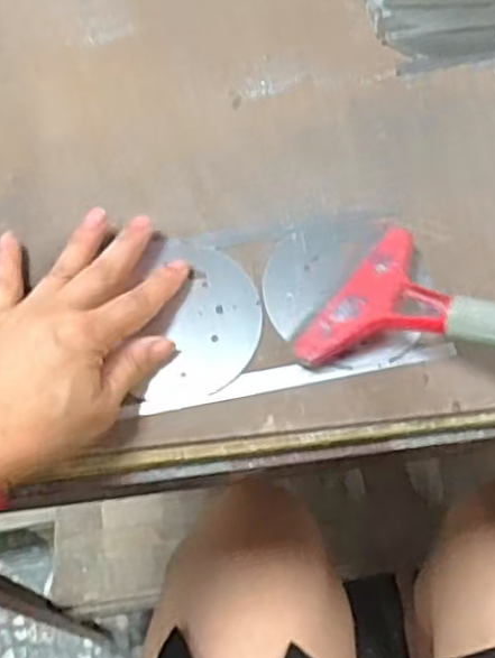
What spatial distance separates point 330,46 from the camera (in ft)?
1.613

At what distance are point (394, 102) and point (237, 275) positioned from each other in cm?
17.1

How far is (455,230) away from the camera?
0.423 metres

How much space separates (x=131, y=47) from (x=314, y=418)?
0.952 feet

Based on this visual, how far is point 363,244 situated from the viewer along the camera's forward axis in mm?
421

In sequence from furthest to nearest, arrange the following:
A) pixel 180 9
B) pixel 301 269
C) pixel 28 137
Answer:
pixel 180 9, pixel 28 137, pixel 301 269

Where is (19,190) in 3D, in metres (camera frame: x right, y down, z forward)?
(-0.139, -0.085, 0.436)

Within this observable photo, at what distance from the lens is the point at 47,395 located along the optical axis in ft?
1.072

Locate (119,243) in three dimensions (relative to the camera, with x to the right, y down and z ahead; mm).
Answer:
(-70, -47, 393)

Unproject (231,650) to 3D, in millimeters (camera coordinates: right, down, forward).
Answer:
(-10, 218, 504)

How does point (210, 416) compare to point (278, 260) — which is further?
point (278, 260)

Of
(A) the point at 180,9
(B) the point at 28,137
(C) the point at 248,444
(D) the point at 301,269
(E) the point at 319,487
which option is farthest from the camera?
(E) the point at 319,487

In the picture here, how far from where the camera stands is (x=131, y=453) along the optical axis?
37.1 centimetres

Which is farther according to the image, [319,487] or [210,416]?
[319,487]

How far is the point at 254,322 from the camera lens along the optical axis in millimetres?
399

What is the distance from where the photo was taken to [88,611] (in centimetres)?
81.8

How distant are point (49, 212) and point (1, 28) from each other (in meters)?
0.170

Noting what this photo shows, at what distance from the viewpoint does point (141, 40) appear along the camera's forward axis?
489 millimetres

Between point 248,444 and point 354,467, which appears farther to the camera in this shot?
point 354,467

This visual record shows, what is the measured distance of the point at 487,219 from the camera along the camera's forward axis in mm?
428

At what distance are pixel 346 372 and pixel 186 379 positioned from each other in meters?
0.085

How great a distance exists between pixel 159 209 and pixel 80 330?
115 millimetres

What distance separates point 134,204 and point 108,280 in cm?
7.5
